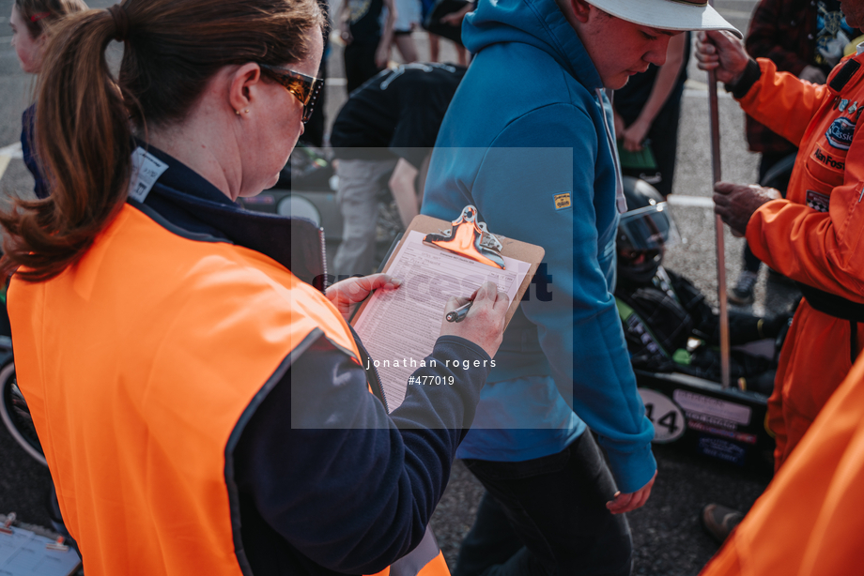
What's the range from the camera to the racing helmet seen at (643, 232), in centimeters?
221.7 cm.
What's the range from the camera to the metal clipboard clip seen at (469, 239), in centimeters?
119.0 cm.
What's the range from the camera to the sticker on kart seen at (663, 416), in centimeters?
213.0 cm.
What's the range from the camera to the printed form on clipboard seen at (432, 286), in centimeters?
118.0 cm.
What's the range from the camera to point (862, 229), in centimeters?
131.1 cm.
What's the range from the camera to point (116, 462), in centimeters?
90.2 cm.
